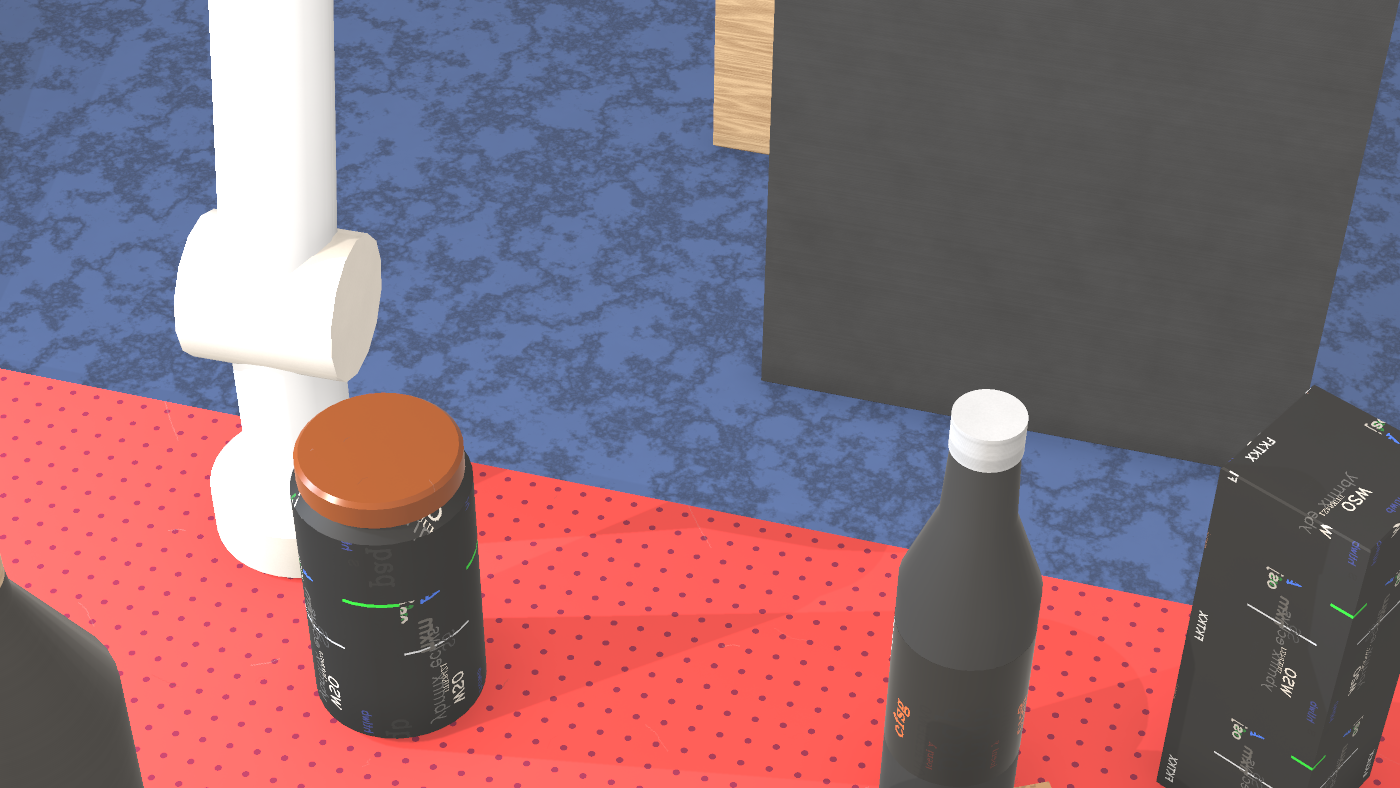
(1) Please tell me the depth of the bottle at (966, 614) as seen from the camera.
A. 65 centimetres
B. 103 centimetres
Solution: B. 103 centimetres
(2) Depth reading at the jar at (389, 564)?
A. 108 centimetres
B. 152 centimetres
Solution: A. 108 centimetres
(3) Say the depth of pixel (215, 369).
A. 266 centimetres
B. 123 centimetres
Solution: A. 266 centimetres
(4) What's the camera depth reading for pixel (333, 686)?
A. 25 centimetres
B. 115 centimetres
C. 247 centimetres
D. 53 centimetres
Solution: B. 115 centimetres
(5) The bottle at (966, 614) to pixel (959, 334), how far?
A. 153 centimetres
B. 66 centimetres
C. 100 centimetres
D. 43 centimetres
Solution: A. 153 centimetres
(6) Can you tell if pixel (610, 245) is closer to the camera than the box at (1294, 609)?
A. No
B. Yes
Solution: A. No
